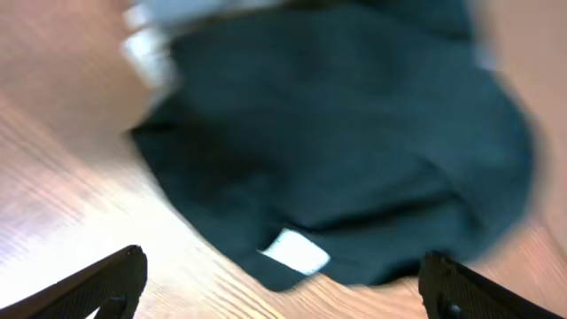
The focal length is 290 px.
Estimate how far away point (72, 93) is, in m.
0.215
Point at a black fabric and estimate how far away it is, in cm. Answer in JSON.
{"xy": [337, 132], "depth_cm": 14.2}
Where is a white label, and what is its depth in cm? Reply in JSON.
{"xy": [292, 251], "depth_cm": 17.7}
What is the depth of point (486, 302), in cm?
6.5
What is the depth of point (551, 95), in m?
0.342
